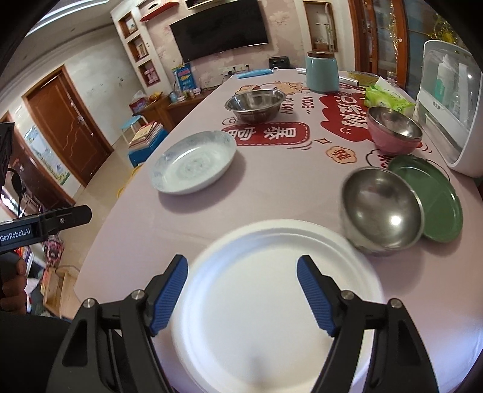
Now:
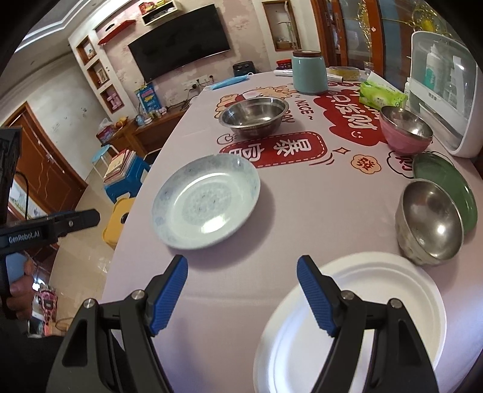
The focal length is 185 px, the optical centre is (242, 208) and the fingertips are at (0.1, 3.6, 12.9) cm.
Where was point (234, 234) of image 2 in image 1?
[203, 189]
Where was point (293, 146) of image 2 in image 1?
[281, 132]
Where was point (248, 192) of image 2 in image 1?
[226, 161]
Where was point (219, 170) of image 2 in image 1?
[213, 143]
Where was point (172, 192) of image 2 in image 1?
[173, 155]
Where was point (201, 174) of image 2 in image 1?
[199, 145]
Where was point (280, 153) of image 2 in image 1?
[267, 136]
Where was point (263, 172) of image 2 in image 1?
[246, 149]
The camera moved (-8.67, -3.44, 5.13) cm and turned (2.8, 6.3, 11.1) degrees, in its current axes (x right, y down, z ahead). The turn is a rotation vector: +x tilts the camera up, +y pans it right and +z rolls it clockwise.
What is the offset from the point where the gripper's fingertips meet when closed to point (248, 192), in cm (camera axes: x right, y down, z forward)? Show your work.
Match in image 1: (226, 161)
Lens distortion: small
Corrected for the turn = (226, 161) rotated by (-2.8, -6.3, -11.1) degrees = (198, 176)
Shift in x = 198 - 248 = -50 px
Pixels from centre = 198 - 242 = -44 px
Depth = (focal length * move right - pixels from centre * move ahead) / shift = (185 * (-8.67) - (-44) * 5.13) / (-50) = (-1603.95 - (-225.72)) / (-50) = -1378.23 / (-50) = 27.6 cm
Right of the camera = (x - centre x) * depth / focal length = (248 - 242) * 27.6 / 185 = 0.9 cm
Down from the camera = (y - centre y) * depth / focal length = (192 - 208) * 27.6 / 185 = -2.4 cm
Offset = (right, down, depth) - fingertips = (0.9, -2.4, 27.6) - (0.1, 3.6, 12.9) = (0.8, -6.0, 14.7) cm
Between the fingers? no
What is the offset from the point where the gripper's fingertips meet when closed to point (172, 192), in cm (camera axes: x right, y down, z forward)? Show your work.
Match in image 1: (173, 155)
Lens distortion: too large to triangulate
Estimated depth ≈ 31.1 cm
Right of the camera ≈ -12.4 cm
Down from the camera ≈ -2.7 cm
Offset = (right, down, depth) - fingertips = (-12.4, -2.7, 31.1) - (0.1, 3.6, 12.9) = (-12.5, -6.3, 18.2) cm
Between the fingers? no
